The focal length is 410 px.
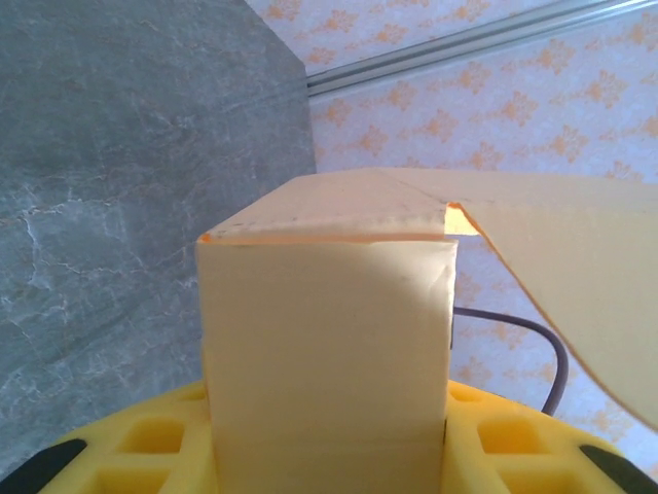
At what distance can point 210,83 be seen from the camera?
441 mm

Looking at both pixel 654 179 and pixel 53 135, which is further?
pixel 654 179

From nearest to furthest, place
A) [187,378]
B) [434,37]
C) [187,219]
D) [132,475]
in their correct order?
[132,475] → [187,378] → [187,219] → [434,37]

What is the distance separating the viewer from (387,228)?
0.056 metres

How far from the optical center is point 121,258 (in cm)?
30.5

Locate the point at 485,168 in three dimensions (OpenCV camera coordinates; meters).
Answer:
(0.271, -0.133, 0.674)

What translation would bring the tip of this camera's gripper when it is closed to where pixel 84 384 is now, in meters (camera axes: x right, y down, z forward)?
(-0.159, 0.055, 0.172)

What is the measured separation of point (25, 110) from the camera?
0.250m

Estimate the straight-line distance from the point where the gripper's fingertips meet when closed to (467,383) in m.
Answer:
0.648

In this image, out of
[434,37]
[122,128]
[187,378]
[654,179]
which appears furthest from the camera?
[434,37]

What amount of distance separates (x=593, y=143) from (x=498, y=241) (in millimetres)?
699

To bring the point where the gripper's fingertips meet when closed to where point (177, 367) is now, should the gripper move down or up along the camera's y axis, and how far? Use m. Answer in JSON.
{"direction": "down", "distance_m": 0.068}

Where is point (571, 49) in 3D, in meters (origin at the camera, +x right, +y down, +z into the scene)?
(0.390, -0.312, 0.631)

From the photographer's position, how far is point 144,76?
0.350m

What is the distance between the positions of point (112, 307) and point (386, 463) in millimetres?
282

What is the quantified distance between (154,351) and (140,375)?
0.072 ft

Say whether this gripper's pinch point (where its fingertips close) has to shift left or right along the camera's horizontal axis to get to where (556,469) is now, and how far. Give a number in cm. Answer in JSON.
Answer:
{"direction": "right", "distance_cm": 3.1}

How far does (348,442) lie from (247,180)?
45.5 cm

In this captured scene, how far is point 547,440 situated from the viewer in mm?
63

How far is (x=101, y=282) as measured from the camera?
0.286 m

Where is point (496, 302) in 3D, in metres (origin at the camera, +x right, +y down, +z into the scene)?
(0.280, 0.088, 0.657)

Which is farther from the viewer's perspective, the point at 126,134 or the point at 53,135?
the point at 126,134

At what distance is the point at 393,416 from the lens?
0.061 meters

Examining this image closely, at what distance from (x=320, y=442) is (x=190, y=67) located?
0.434 m

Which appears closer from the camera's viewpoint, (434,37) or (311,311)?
(311,311)

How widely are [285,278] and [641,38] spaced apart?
78.8cm

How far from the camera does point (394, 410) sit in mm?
61
